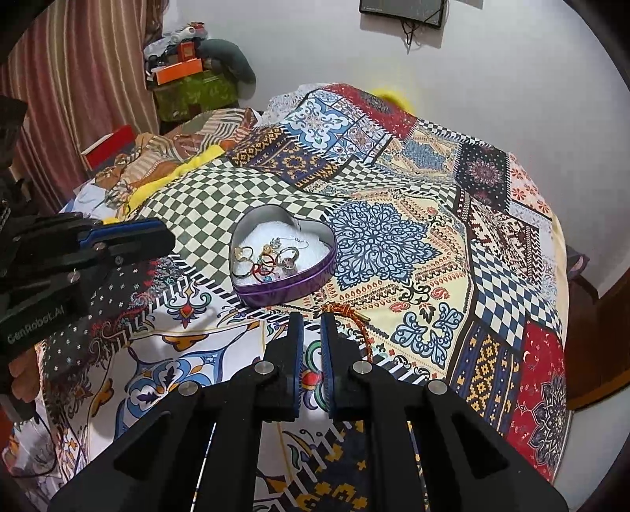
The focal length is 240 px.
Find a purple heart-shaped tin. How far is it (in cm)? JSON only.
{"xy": [289, 288], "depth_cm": 20.3}
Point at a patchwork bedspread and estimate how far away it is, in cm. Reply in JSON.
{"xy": [451, 244], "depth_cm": 22.2}
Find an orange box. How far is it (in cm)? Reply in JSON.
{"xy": [180, 70], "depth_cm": 91.7}
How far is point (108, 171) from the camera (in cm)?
62.8
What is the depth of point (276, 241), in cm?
22.5
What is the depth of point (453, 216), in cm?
28.6
